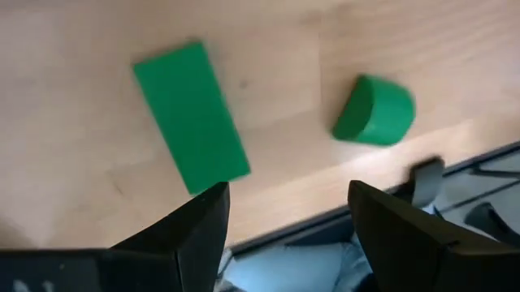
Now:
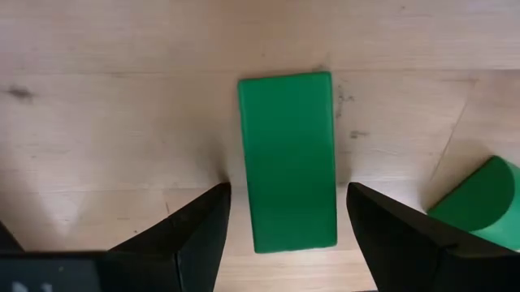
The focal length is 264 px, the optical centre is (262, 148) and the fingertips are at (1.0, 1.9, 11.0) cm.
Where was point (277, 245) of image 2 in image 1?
[204, 181]
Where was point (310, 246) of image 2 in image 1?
[230, 177]
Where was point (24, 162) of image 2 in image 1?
out of view
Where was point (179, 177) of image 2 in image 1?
[114, 159]
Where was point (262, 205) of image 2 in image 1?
[181, 157]
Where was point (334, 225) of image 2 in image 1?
[244, 157]
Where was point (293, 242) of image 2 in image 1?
[216, 176]
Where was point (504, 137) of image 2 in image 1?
[363, 58]
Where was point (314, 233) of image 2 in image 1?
[231, 167]
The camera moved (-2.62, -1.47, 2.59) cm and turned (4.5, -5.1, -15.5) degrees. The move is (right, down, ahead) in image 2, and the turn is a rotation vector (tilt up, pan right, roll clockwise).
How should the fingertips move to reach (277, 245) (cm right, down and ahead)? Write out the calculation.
Same point in image 1: (204, 181)
Lens distortion: small
Without the rotation = (204, 181) rotated by (-4.5, 5.1, 15.5) degrees = (218, 188)
Shift in x = 218 - 277 = -59 px
Pixels from centre = 218 - 262 = -44 px
Depth = (focal length * move right - pixels from centre * move ahead) / shift = (264 * (-2.62) - (-44) * 2.59) / (-59) = (-691.68 - (-113.96)) / (-59) = -577.72 / (-59) = 9.8 cm
Right of the camera = (x - centre x) * depth / focal length = (277 - 262) * 9.8 / 264 = 0.6 cm
Down from the camera = (y - centre y) * depth / focal length = (245 - 148) * 9.8 / 264 = 3.6 cm
Offset = (right, down, depth) - fingertips = (0.6, 3.6, 9.8) - (1.0, 1.9, 11.0) = (-0.4, 1.7, -1.2) cm
Would closing now pinch that exact spot? maybe
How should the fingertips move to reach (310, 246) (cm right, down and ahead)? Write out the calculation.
Same point in image 1: (230, 177)
Lens distortion: small
Without the rotation = (230, 177) rotated by (-4.5, 5.1, 15.5) degrees = (244, 191)
Shift in x = 244 - 310 = -66 px
Pixels from centre = 244 - 262 = -18 px
Depth = (focal length * move right - pixels from centre * move ahead) / shift = (264 * (-2.62) - (-18) * 2.59) / (-66) = (-691.68 - (-46.62)) / (-66) = -645.06 / (-66) = 9.8 cm
Right of the camera = (x - centre x) * depth / focal length = (310 - 262) * 9.8 / 264 = 1.8 cm
Down from the camera = (y - centre y) * depth / focal length = (246 - 148) * 9.8 / 264 = 3.6 cm
Offset = (right, down, depth) - fingertips = (1.8, 3.6, 9.8) - (1.0, 1.9, 11.0) = (0.8, 1.7, -1.2) cm
Would closing now pinch that exact spot? maybe
